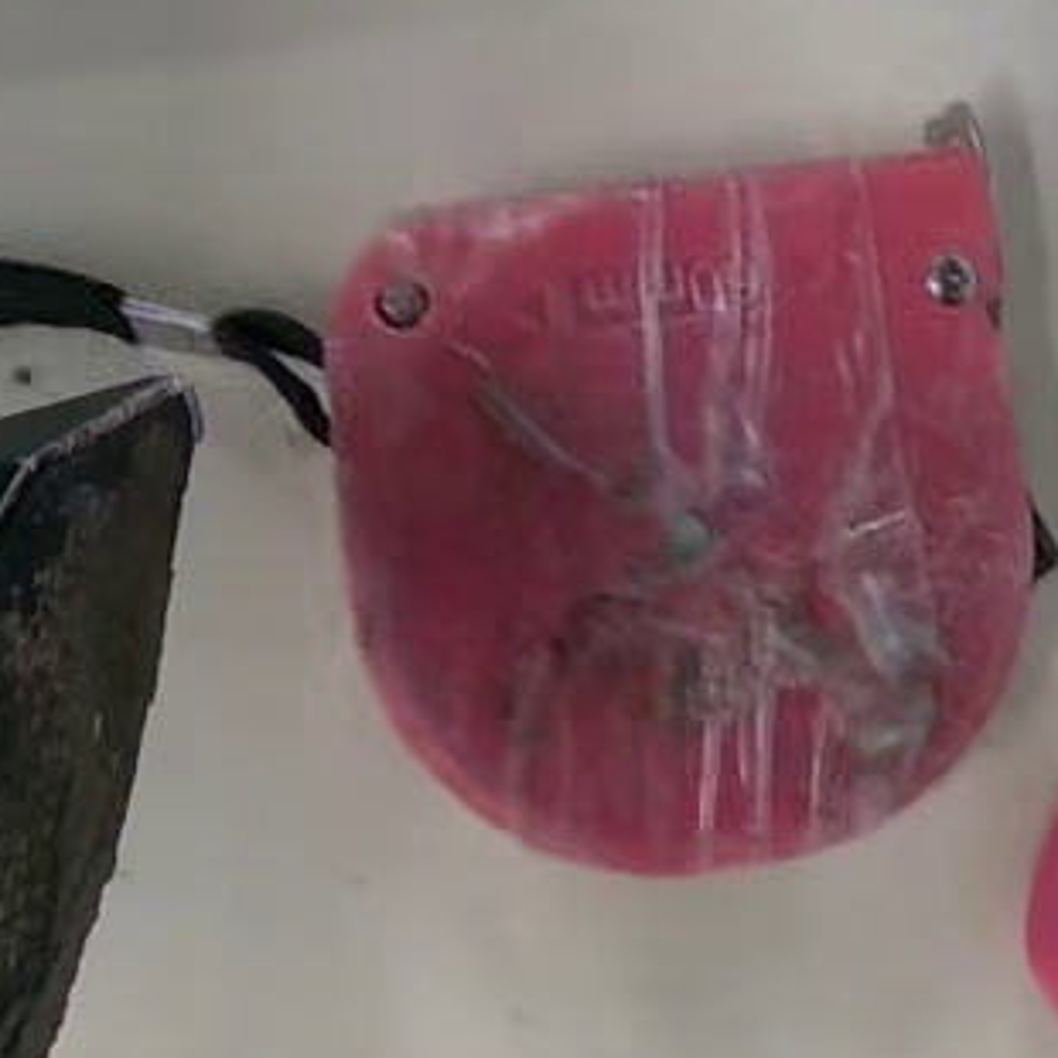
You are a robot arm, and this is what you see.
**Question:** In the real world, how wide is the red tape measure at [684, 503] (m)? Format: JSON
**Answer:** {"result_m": 0.054}

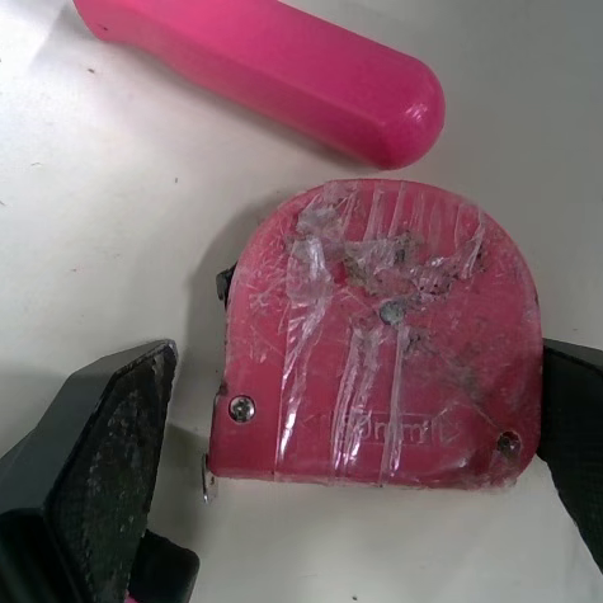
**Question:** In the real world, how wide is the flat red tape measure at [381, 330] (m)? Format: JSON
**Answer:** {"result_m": 0.055}

